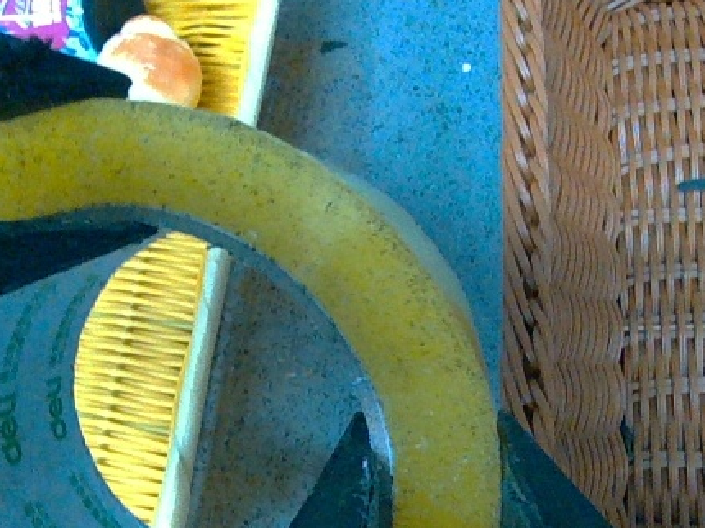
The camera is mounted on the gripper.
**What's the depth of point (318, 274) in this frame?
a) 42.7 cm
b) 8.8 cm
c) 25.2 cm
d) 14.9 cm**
b)

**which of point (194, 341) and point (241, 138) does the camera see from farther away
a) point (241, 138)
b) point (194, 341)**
b)

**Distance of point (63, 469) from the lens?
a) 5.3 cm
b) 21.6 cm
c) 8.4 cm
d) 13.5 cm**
d)

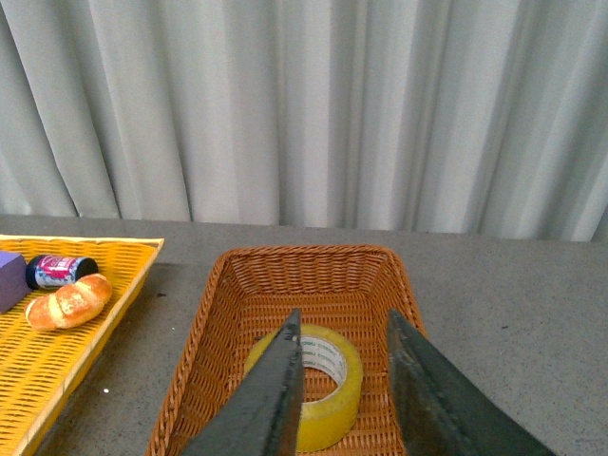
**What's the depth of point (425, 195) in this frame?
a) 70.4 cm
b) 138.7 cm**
a)

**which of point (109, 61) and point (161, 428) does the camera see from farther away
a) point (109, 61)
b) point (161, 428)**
a)

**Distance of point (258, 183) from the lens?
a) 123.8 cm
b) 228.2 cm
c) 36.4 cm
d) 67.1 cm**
d)

